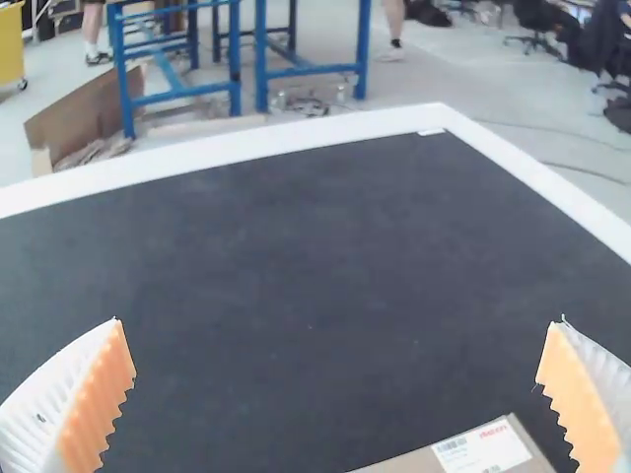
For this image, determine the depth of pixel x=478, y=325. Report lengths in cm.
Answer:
63.0 cm
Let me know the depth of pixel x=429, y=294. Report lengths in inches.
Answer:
26.7 in
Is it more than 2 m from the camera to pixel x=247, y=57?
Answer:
Yep
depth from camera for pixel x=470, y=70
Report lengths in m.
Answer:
4.437 m
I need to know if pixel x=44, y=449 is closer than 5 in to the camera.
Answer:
Yep
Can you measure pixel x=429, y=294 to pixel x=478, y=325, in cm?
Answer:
8.0 cm
